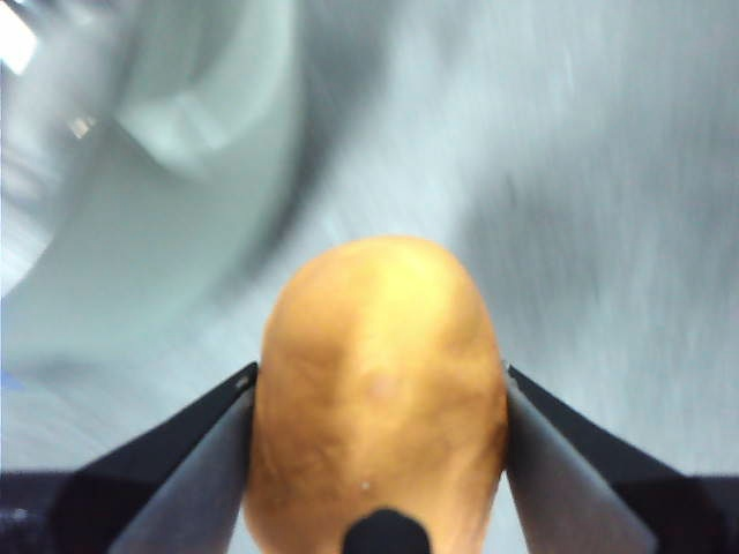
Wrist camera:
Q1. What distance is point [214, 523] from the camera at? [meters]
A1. 0.098 m

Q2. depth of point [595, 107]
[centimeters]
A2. 24.5 cm

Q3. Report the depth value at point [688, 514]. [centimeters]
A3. 6.3 cm

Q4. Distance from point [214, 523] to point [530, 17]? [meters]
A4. 0.253 m

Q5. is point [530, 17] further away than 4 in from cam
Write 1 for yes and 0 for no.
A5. 1

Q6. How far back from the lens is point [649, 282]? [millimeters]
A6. 236 mm

